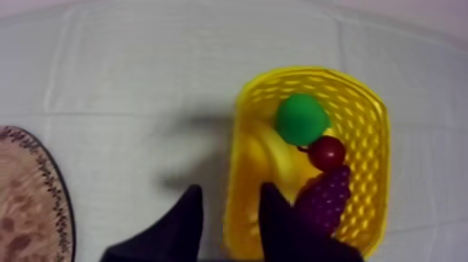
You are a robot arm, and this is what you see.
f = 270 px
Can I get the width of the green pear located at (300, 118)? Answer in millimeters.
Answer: 61 mm
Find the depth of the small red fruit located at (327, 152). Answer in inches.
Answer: 12.7 in
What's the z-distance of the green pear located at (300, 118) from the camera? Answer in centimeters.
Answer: 31.1 cm
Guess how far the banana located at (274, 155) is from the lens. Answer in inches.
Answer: 12.9 in
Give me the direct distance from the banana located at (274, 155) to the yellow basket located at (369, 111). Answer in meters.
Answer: 0.128 m
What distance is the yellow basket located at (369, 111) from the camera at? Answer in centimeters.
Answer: 29.7 cm
